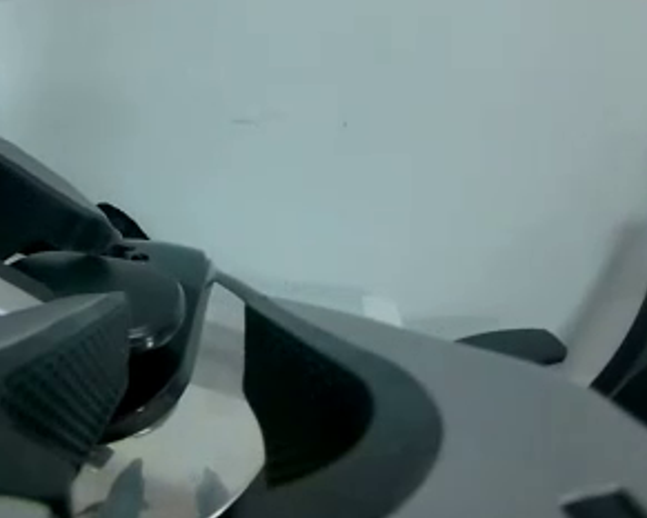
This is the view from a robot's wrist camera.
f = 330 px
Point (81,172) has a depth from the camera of 0.56 metres.
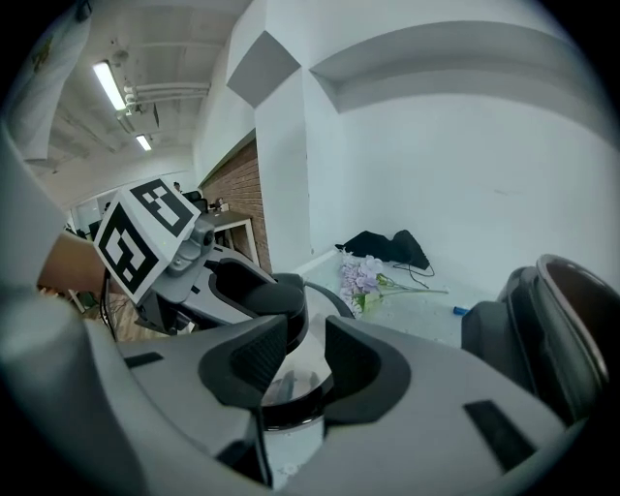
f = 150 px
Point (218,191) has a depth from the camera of 2.27 metres.
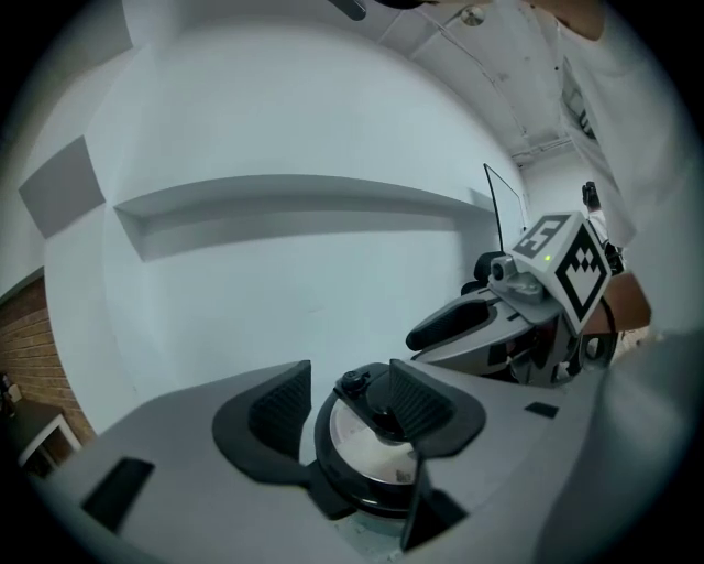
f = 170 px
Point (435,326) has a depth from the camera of 0.17 metres.
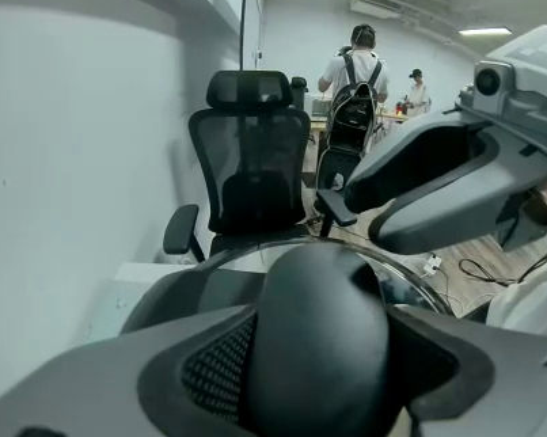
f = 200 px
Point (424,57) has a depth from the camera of 2.90 metres.
